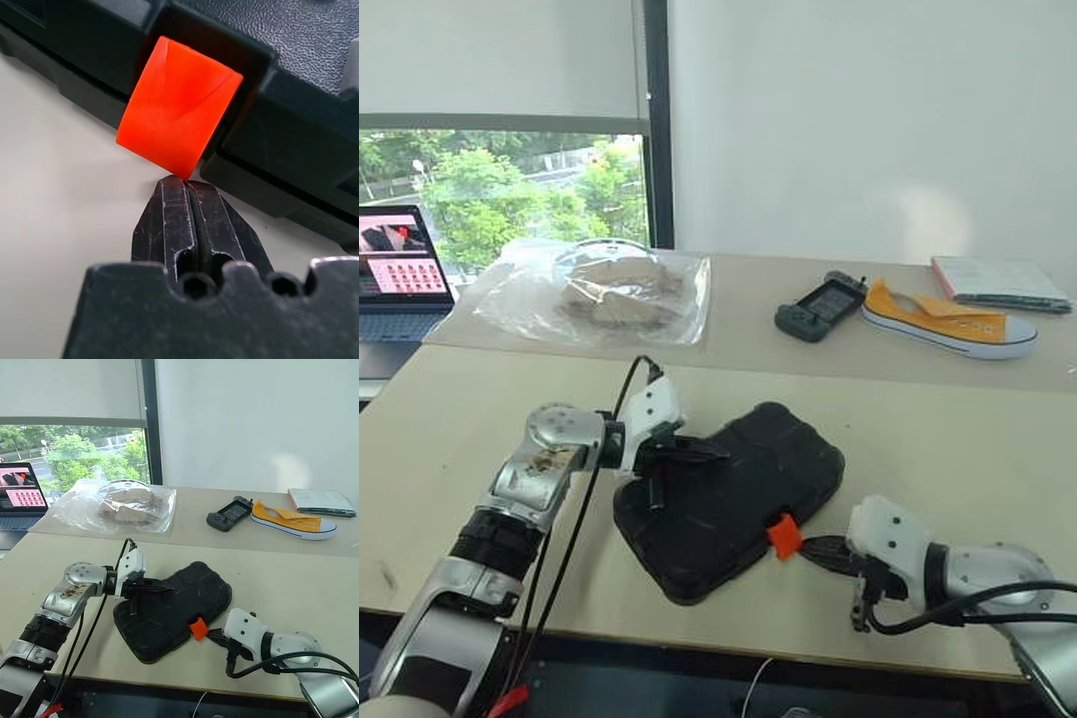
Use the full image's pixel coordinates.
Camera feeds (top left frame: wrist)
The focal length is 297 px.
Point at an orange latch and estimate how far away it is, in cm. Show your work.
Location: (178, 104)
Endpoints: (147, 159), (202, 55)
Size in the image = sqrt((202 - 147)**2 + (159 - 55)**2) = 118 px
Real size ~ 3.3 cm
Depth = focal length * real size / size in the image = 297 * 3.3 / 118 = 8.3 cm
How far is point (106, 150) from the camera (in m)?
0.134
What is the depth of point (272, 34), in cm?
8.2
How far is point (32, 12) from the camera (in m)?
0.105
